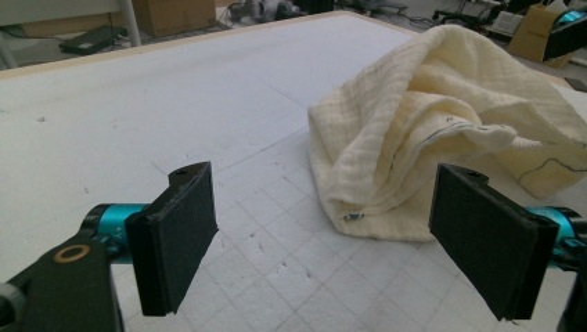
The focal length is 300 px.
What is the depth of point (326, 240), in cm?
17.2
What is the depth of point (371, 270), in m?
0.159
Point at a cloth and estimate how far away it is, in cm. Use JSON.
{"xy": [431, 116], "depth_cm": 16.7}
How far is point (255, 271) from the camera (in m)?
0.153
